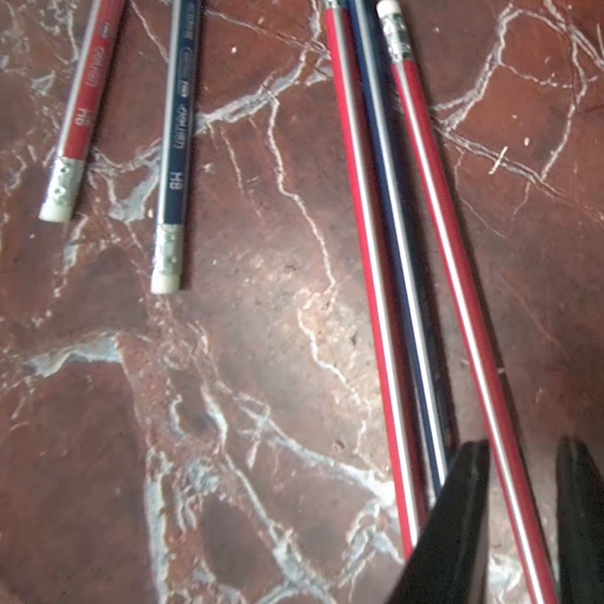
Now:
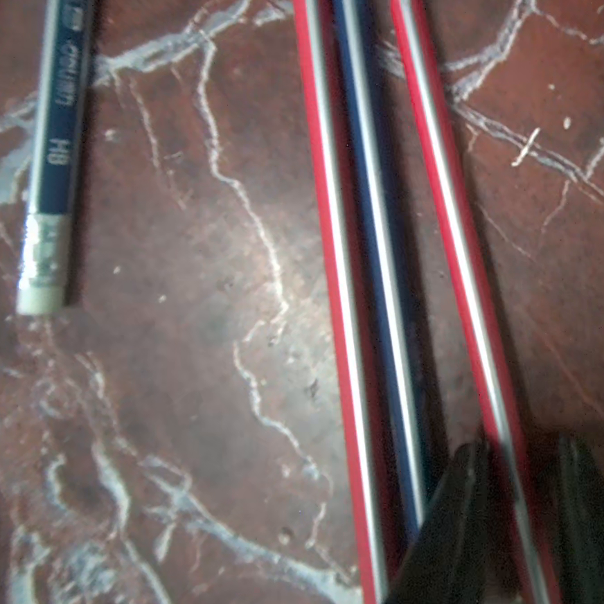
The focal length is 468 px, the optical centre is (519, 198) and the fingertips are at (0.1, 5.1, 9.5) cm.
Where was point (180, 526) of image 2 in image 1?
[263, 442]
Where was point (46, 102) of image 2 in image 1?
[167, 147]
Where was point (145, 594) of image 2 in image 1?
[240, 492]
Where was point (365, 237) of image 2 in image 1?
[387, 230]
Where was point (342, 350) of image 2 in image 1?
[374, 312]
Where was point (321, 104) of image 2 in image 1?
[355, 138]
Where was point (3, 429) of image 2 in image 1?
[138, 379]
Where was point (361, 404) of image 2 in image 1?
[389, 349]
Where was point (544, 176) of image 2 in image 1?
[512, 180]
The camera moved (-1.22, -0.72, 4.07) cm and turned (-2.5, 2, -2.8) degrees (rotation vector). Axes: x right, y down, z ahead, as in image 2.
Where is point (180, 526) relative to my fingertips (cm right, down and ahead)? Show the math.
Same point in image 1: (263, 442)
Lens distortion: small
With the camera's turn undone = (263, 442) rotated by (2.5, -2, 2.8) degrees = (236, 408)
Disparity in y = 408 − 526 = -118 px
Pixels from centre = 408 − 198 = 210 px
Depth = (focal length × move down − pixels from centre × move ahead) ÷ disparity = (468 × (-0.72) − 210 × 4.07) ÷ (-118) = (-336.96 − 854.7) ÷ (-118) = -1191.66 ÷ (-118) = 10.1 cm
Right of the camera ≈ -7.3 cm
Down from the camera ≈ 6.6 cm
From the fingertips = (right, down, depth) − fingertips = (-7.3, 6.6, 10.1) − (0.1, 5.1, 9.5) = (-7.4, 1.5, 0.6) cm
Would the fingertips close on that exact spot? no
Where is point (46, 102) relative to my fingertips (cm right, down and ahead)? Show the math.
Same point in image 1: (167, 147)
Lens distortion: small
With the camera's turn undone = (167, 147) rotated by (2.5, -2, 2.8) degrees = (142, 106)
Disparity in x = 142 − 46 = 96 px
Pixels from centre = 142 − 519 = -377 px
Depth = (focal length × move right − pixels from centre × move ahead) ÷ disparity = (468 × (-1.22) − (-377) × 4.07) ÷ 96 = (-570.96 − (-1534.39)) ÷ 96 = 963.43 ÷ 96 = 10.0 cm
Right of the camera = (x − centre x) × depth ÷ focal length = (46 − 519) × 10.0 ÷ 468 = -10.1 cm
Down from the camera = (y − centre y) × depth ÷ focal length = (102 − 198) × 10.0 ÷ 468 = -2.1 cm
From the fingertips = (right, down, depth) − fingertips = (-10.1, -2.1, 10.0) − (0.1, 5.1, 9.5) = (-10.2, -7.2, 0.5) cm
Would the fingertips close on that exact spot? no
